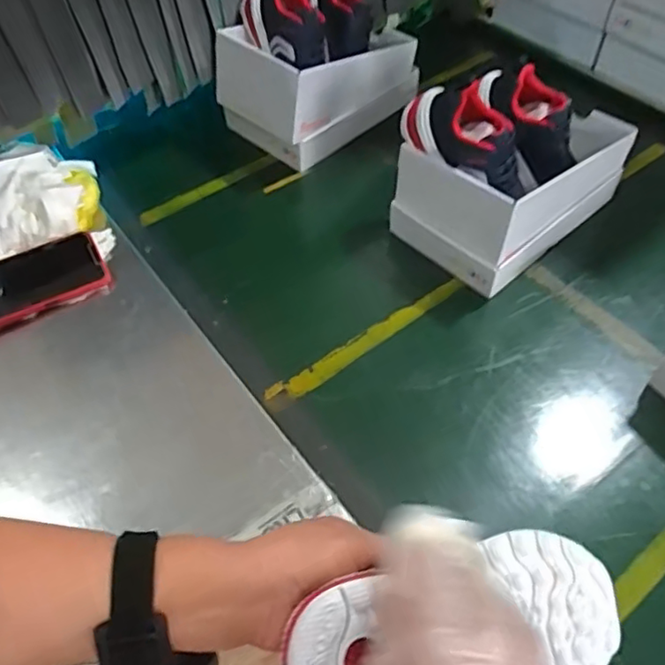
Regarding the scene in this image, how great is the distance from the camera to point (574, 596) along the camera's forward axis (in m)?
0.346

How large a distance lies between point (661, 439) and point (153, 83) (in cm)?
80.3

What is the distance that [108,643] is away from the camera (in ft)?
0.986

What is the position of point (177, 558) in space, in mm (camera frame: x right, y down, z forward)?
(-82, 120, 323)

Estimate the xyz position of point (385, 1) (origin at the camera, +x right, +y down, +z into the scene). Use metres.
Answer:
(0.090, -0.559, 1.028)

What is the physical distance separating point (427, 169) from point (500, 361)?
24.3cm

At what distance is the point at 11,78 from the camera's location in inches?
29.52

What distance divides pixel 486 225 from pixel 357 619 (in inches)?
20.15

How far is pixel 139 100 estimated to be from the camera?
86.6 centimetres

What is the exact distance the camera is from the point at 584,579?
35.4 centimetres

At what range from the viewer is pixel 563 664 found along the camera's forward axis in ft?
1.090

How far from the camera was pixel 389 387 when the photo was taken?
2.192 ft

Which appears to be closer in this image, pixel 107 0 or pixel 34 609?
pixel 34 609

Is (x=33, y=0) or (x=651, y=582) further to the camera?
(x=33, y=0)

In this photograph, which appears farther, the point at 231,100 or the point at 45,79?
the point at 231,100

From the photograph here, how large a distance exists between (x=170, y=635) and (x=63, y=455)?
33.3 cm

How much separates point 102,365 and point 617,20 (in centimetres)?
90.2

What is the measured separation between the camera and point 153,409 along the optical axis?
2.047 ft

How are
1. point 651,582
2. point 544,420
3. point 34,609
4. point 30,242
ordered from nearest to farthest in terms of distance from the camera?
point 34,609 < point 651,582 < point 544,420 < point 30,242

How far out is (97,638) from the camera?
0.299 metres

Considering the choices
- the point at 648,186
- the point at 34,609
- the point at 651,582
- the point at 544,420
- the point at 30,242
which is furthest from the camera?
the point at 648,186

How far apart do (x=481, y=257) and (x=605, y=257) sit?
201mm

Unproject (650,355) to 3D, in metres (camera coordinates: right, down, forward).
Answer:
(0.358, 0.026, 0.685)
